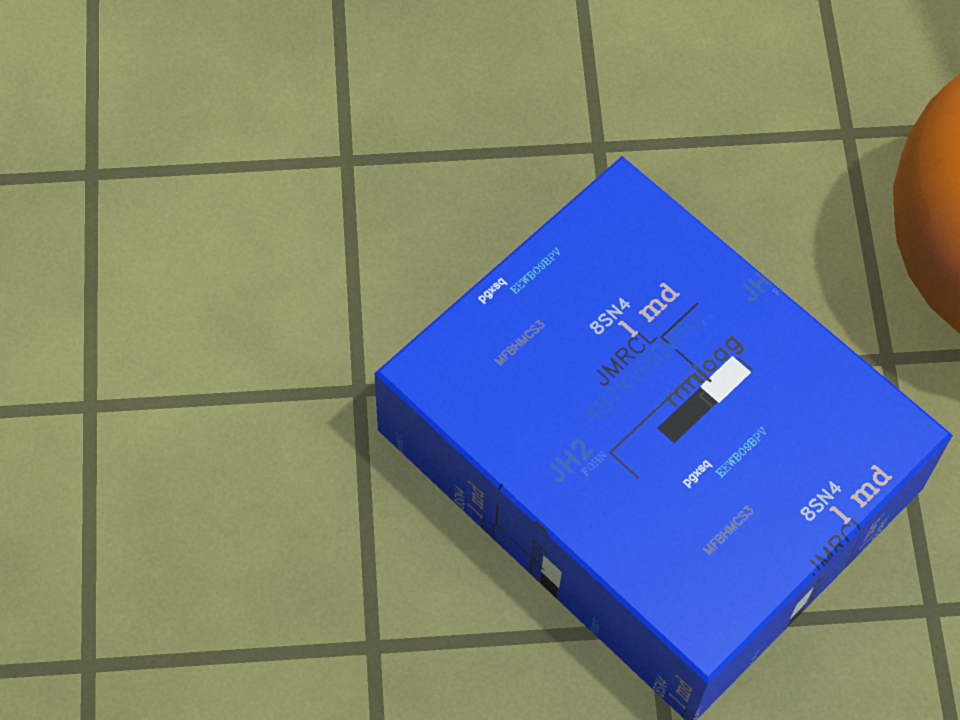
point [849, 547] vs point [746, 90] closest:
Point [849, 547].
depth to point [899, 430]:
39.3 centimeters.
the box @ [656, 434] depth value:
39.2 centimeters.
